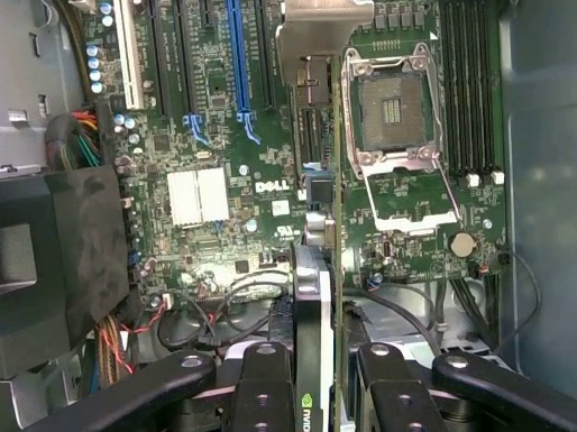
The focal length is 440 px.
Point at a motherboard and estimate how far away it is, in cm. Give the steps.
Location: (221, 145)
Opposite edges: (99, 116), (500, 86)
Size in pixels = √((500 − 99)² + (116 − 86)²) = 402 px
True size ≈ 31.2 cm
Depth = focal length × true size ÷ size in pixels = 440 × 31.2 ÷ 402 = 34.1 cm
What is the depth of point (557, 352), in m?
0.311
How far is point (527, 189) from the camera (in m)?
0.333
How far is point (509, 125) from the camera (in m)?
0.350
